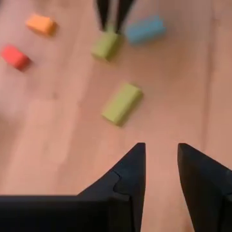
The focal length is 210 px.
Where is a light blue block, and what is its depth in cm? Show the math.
Location: (145, 29)
Endpoints: (126, 38), (163, 23)
Size in pixels = sqrt((163 - 126)**2 + (38 - 23)**2) = 40 px
Real size ~ 6.5 cm
Depth = focal length * real size / size in pixels = 210 * 6.5 / 40 = 34.1 cm
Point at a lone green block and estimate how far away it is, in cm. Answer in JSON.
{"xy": [121, 102], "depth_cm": 30.3}
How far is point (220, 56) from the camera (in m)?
0.309
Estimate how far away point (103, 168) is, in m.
0.286
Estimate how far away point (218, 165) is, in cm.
7.7
